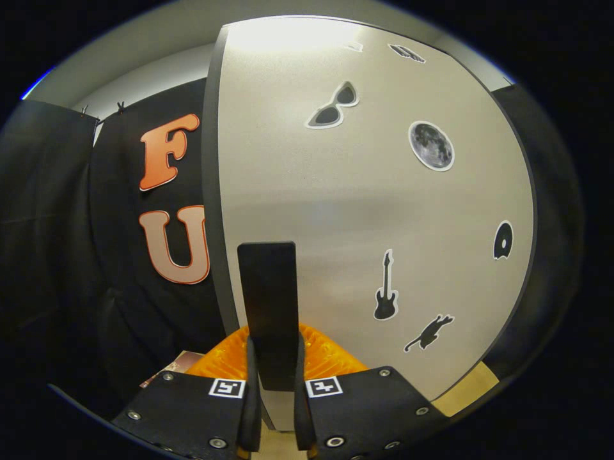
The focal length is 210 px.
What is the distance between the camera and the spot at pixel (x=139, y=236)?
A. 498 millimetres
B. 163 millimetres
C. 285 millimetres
A. 498 millimetres

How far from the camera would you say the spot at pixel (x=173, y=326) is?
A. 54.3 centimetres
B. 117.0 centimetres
A. 54.3 centimetres

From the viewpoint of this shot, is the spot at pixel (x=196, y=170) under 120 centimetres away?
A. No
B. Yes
B. Yes

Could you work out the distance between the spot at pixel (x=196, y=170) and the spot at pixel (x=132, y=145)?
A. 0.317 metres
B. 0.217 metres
A. 0.317 metres

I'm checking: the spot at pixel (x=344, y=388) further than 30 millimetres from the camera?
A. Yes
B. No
A. Yes

